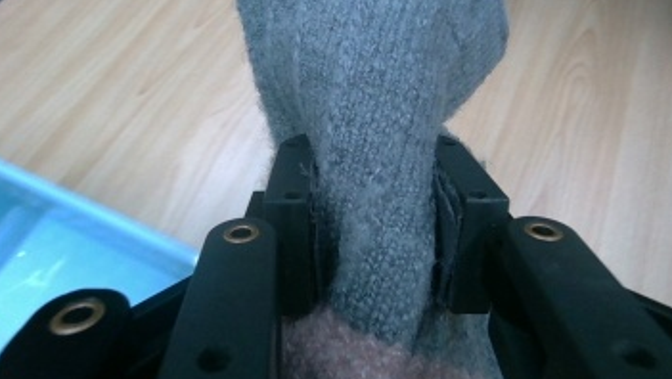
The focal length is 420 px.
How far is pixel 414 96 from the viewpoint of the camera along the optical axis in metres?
0.09

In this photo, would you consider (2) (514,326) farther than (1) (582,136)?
No

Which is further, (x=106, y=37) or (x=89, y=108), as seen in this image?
(x=106, y=37)

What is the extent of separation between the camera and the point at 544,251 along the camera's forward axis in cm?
7.0

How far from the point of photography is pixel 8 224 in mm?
271

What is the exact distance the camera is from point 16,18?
1.176ft

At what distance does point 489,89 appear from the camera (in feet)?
1.00

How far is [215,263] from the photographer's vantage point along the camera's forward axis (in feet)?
0.22

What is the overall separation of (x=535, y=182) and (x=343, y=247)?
0.23 meters

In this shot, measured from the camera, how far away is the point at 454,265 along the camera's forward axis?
84 millimetres

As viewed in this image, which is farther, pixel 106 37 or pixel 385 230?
pixel 106 37

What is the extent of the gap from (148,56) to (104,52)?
0.04 m

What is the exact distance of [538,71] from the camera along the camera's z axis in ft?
1.01

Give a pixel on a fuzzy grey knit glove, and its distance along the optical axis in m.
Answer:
[374, 90], 0.087 m

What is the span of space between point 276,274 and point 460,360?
54 millimetres

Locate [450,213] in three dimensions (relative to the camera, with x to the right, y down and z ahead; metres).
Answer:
(0.023, 0.005, 0.085)

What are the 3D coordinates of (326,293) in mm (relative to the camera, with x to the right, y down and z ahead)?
(-2, 22, 87)

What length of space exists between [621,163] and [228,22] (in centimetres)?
31.3
